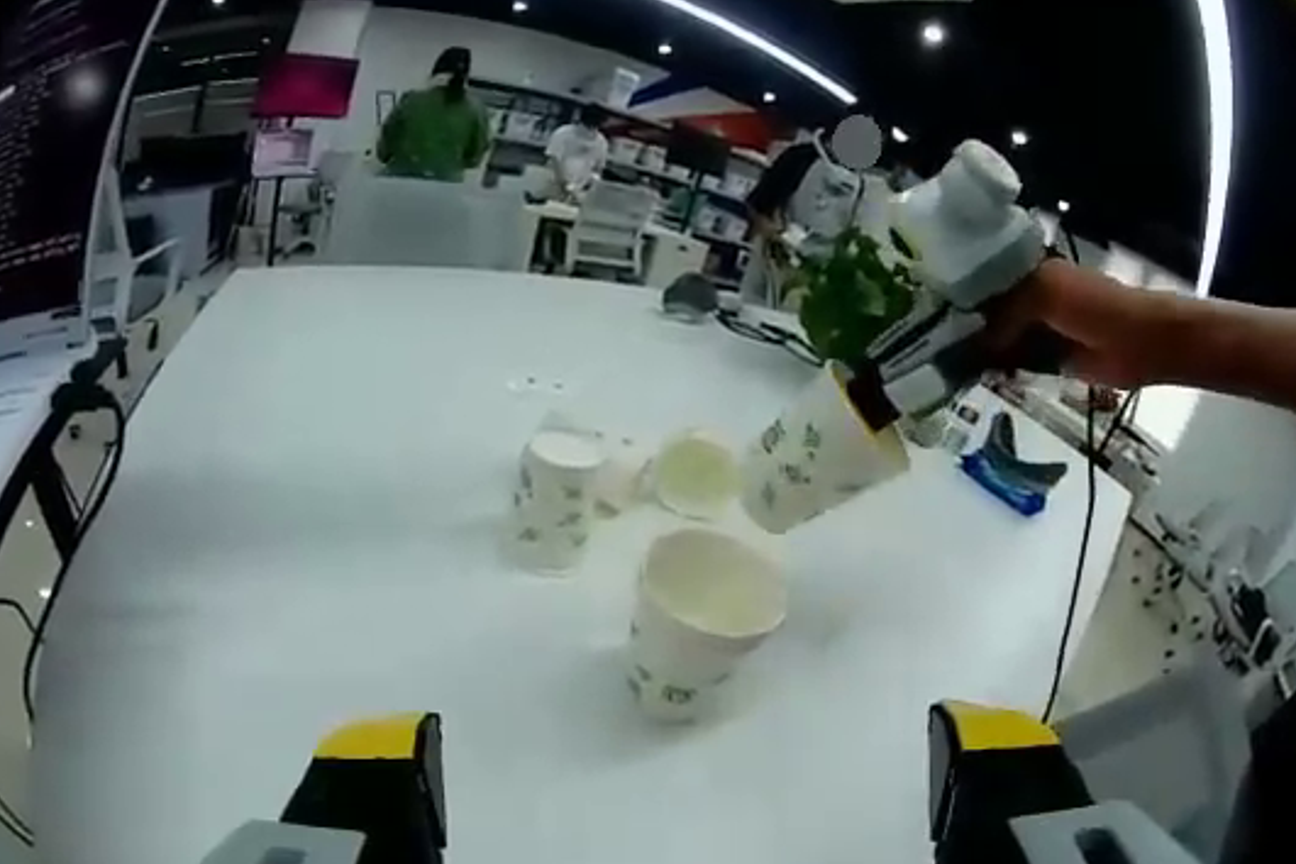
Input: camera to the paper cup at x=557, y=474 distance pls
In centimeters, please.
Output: It's roughly 31.6cm from the lens.
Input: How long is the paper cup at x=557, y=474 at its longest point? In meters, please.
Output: Best guess, 0.098m.
